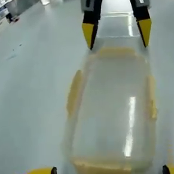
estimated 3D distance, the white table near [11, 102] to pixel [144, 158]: 26.5 cm
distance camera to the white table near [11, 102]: 23.9 cm
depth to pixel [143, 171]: 10.8 cm
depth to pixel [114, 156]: 12.8 cm
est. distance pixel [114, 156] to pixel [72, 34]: 29.7 cm
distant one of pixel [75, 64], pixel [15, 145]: Pixel [75, 64]
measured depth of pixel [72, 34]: 31.5 cm
